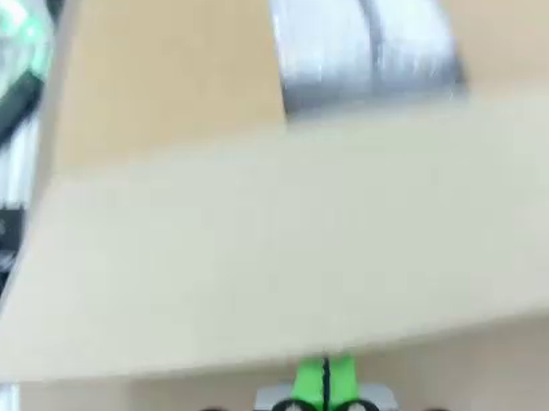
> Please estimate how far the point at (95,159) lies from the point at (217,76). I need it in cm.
7.5cm
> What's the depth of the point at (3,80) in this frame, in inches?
24.8in from the camera.
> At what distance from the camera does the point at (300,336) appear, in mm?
The point at (300,336) sits about 149mm away.
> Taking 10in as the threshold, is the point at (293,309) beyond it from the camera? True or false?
False.
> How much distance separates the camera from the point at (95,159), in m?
The camera is 0.234m from the point at (95,159).
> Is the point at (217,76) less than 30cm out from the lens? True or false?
True.
